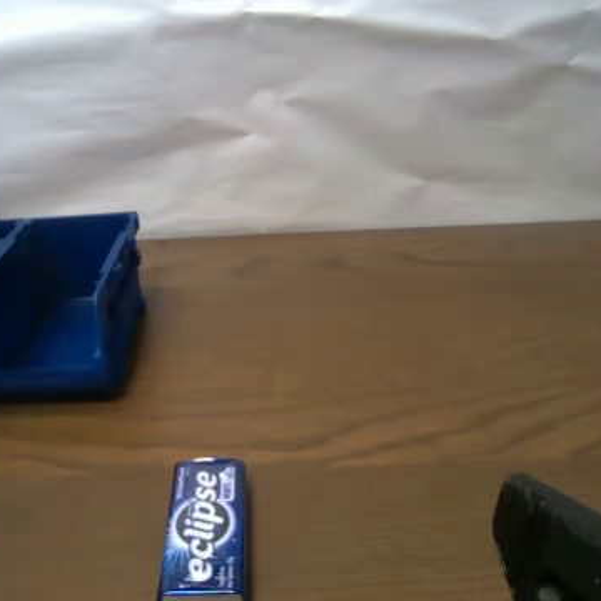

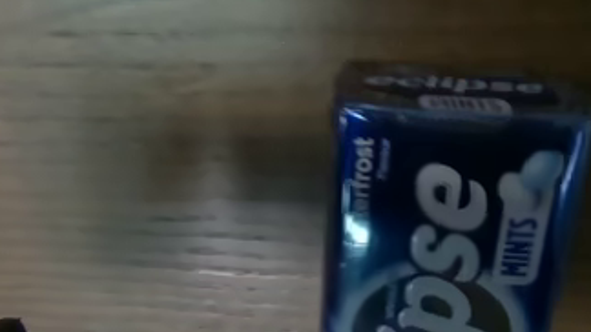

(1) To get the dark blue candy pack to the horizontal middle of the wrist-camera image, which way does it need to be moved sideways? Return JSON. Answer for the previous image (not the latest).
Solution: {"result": "right"}
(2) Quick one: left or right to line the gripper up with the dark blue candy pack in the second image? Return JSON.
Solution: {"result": "right"}
